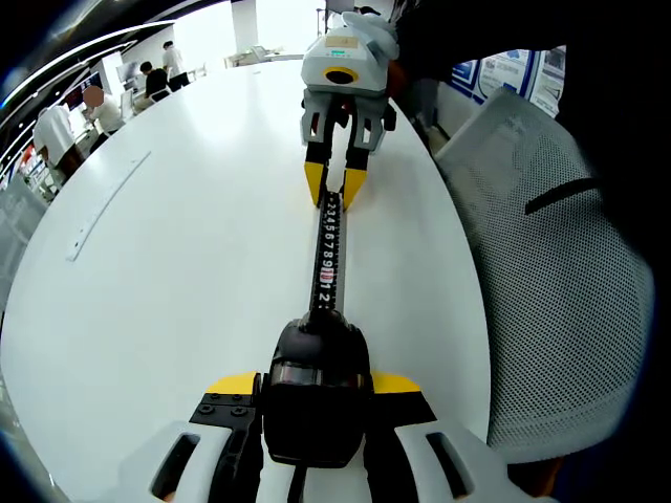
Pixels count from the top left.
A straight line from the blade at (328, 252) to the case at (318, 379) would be 5.5 inches long.
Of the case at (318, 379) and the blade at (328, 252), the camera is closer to the case.
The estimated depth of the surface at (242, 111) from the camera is 16.2 inches.
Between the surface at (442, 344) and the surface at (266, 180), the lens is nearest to the surface at (442, 344).
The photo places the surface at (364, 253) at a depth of 8.2 inches.
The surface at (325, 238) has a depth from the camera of 8.2 inches.
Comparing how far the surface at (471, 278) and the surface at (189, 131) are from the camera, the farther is the surface at (189, 131).
